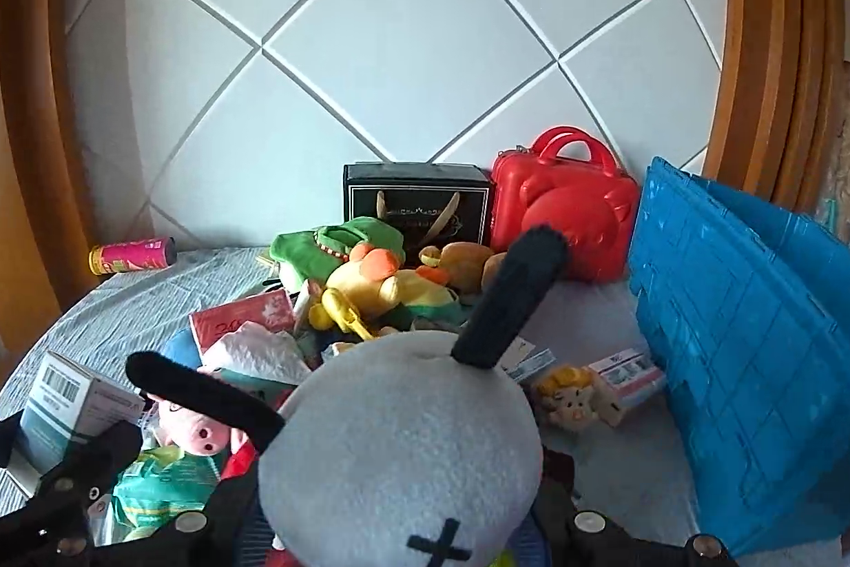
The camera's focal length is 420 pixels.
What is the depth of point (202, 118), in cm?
71.7
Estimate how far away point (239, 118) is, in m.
0.728
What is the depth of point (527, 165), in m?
0.680
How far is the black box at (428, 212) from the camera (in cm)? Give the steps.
Actual size ≈ 26.7 cm
Opposite edges: (343, 212), (487, 213)
Size in pixels = √((487 - 343)² + (213 - 212)²) = 144 px
Distance = focal length · actual size / size in pixels = 420 · 26.7 / 144 = 77.9 cm
